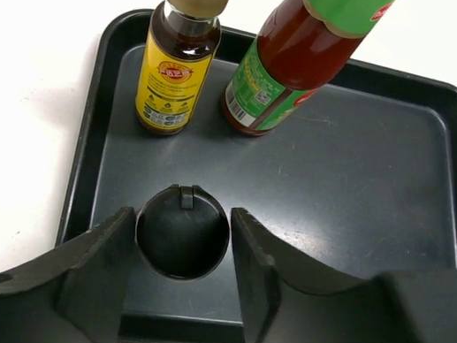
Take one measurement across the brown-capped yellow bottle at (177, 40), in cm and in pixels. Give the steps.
Real size ≈ 3.5 cm
Endpoints: (149, 33), (215, 51)
Size in the image = √((215 - 149)² + (51 - 33)²) = 68 px
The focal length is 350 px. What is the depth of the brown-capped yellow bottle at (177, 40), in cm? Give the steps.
Distance from the camera = focal length · real size / size in the image = 350 · 3.5 / 68 = 18.0 cm
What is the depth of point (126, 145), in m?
0.262
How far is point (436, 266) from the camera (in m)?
0.292
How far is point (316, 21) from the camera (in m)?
0.164
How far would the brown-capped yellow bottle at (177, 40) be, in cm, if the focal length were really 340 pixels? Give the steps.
Distance from the camera = focal length · real size / size in the image = 340 · 3.5 / 68 = 17.5 cm
